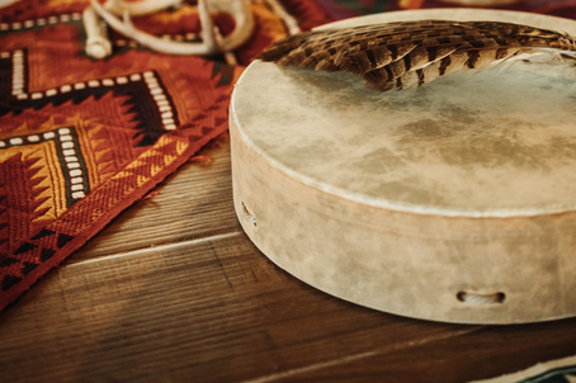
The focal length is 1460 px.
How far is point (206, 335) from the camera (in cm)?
124.1
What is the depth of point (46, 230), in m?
1.34
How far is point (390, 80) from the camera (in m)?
1.30
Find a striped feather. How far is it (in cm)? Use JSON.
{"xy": [418, 48], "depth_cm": 129.9}
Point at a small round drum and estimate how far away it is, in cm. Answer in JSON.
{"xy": [470, 188], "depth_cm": 120.5}
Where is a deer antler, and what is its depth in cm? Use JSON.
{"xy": [207, 23], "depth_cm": 158.7}
